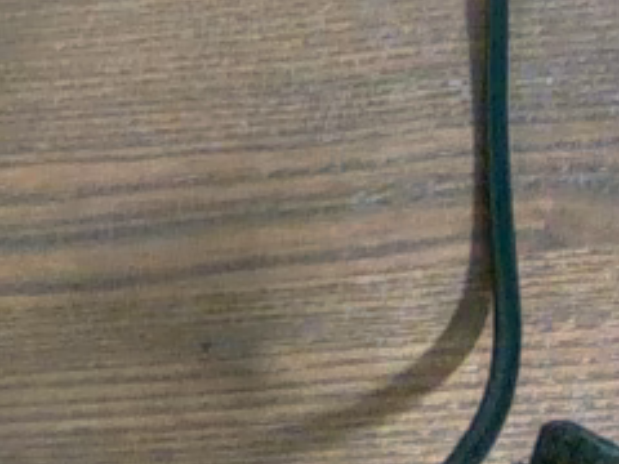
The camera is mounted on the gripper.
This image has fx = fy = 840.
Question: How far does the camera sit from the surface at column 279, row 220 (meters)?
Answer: 0.174

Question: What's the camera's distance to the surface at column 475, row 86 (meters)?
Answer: 0.187

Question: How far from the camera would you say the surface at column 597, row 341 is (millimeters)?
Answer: 170

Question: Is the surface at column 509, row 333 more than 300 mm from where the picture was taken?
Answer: No

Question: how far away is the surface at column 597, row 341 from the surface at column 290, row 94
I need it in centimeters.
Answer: 7.6

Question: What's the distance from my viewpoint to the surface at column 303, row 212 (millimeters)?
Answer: 175

